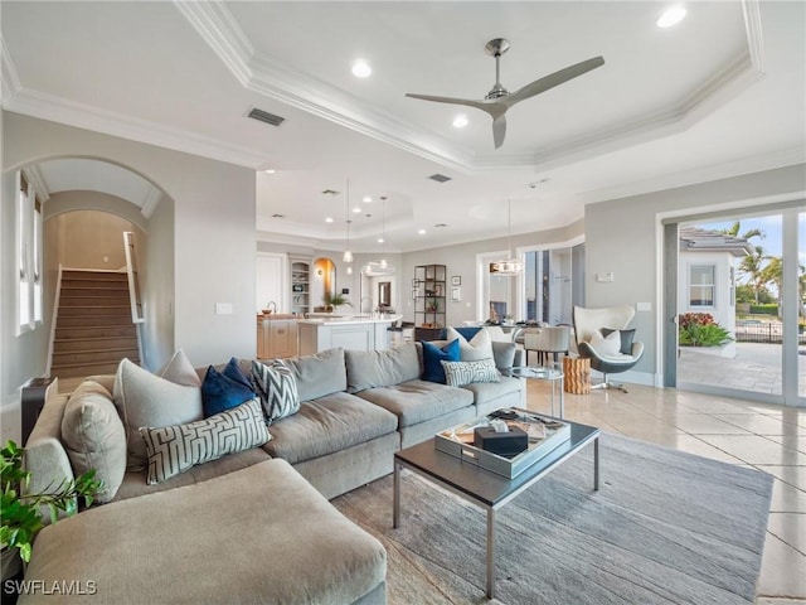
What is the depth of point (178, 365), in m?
2.191
